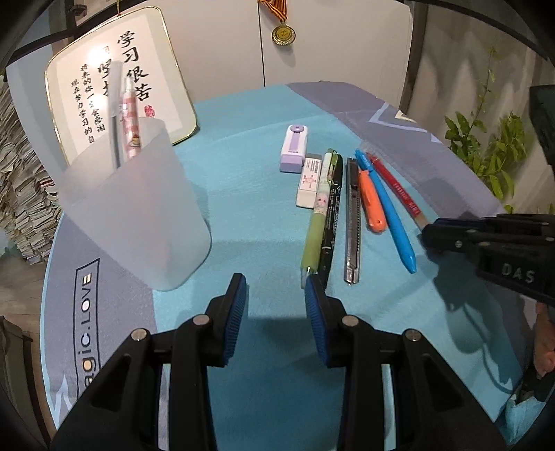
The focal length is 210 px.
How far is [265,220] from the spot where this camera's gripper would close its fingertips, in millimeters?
54

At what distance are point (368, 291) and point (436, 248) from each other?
0.067m

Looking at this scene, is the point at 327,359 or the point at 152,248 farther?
the point at 152,248

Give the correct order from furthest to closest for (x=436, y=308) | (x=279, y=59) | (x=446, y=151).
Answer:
1. (x=279, y=59)
2. (x=446, y=151)
3. (x=436, y=308)

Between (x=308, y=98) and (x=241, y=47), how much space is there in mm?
299

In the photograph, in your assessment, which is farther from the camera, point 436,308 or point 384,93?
point 384,93

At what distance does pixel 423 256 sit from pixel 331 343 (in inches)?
4.69

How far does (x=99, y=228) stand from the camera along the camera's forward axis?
7.2 centimetres

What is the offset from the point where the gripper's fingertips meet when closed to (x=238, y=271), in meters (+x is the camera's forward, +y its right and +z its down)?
(0.010, -0.027, -0.004)

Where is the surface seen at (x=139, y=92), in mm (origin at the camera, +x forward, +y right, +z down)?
(189, -180, -173)

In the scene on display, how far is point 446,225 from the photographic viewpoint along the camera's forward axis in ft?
0.398

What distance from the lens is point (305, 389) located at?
0.305ft

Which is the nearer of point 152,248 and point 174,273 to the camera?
point 152,248

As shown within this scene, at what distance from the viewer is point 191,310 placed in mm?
124

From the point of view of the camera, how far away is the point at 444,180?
19.0 centimetres

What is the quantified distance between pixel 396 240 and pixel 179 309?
16.5cm

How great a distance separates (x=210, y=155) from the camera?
22.3 cm

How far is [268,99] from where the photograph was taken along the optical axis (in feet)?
1.047

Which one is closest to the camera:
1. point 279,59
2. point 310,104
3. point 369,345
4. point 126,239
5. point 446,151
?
point 369,345

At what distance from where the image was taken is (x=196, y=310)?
0.124 m

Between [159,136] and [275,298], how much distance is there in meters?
0.112

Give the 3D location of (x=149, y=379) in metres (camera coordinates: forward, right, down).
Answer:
(0.049, -0.045, 0.053)

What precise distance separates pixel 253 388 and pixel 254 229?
0.111m

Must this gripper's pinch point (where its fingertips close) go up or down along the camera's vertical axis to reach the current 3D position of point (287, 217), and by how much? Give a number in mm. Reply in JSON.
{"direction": "up", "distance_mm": 42}

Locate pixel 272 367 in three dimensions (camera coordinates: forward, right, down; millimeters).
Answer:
(102, -4, 80)

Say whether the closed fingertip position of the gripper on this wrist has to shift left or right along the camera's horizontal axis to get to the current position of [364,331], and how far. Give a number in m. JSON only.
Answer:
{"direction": "right", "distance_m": 0.033}

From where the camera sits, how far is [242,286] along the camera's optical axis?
111mm
